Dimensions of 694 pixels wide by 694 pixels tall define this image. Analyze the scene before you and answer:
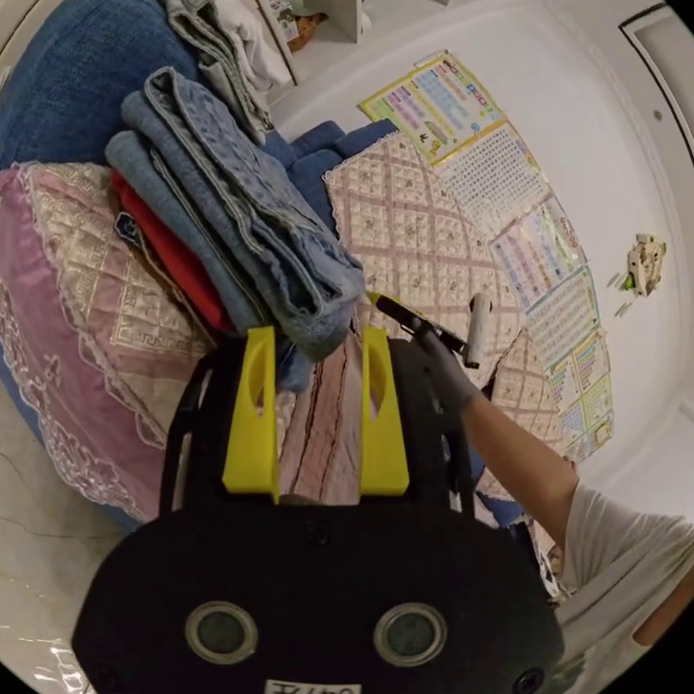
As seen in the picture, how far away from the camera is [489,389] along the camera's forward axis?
4.605 feet

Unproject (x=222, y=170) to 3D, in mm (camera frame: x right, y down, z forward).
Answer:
(-123, -177, 213)

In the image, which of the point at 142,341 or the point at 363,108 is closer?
the point at 142,341

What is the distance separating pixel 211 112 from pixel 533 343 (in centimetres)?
185.7

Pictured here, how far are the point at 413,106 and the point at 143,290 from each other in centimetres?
189.4

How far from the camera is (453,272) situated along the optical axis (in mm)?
1125

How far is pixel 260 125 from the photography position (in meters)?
0.497

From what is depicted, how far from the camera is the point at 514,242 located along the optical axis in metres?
1.582

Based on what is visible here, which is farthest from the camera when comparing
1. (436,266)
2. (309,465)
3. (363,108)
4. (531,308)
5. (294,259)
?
(531,308)

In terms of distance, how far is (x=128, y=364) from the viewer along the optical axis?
24.5 cm

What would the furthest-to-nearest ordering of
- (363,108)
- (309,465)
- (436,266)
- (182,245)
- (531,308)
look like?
(531,308) → (363,108) → (436,266) → (309,465) → (182,245)

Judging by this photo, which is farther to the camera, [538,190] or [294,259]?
[538,190]

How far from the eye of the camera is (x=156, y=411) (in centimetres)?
25.5

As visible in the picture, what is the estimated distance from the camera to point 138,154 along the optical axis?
195mm

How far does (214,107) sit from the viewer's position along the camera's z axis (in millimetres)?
225

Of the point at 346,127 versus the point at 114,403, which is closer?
the point at 114,403

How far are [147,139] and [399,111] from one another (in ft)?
5.747

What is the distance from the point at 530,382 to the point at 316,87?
2301 millimetres

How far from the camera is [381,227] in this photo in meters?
0.997

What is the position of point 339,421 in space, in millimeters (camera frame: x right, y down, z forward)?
(-14, 155, 543)

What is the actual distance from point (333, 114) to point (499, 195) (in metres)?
1.214

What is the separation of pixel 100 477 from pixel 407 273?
1.106 metres

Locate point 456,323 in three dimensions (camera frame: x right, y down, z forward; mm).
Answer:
(499, -101, 1157)
